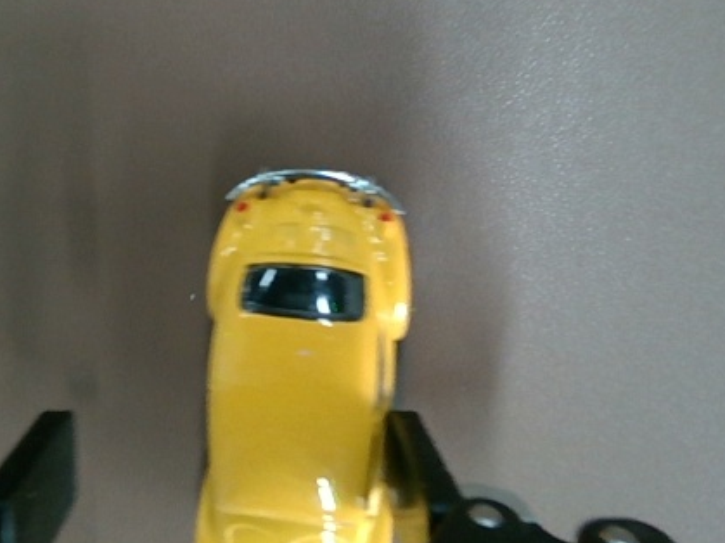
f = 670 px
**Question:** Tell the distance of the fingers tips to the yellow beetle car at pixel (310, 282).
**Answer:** 0.054m away.

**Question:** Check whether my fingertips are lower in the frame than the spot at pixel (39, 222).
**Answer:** Yes.

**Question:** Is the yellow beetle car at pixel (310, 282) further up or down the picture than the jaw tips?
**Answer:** The yellow beetle car at pixel (310, 282) is further up in the picture.

